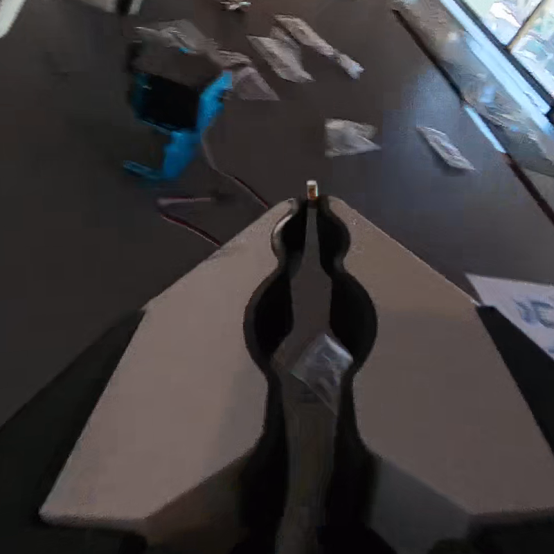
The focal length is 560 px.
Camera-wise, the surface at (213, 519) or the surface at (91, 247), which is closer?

The surface at (213, 519)

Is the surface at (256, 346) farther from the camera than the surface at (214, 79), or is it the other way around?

The surface at (214, 79)

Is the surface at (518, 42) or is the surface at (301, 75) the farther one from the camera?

The surface at (518, 42)

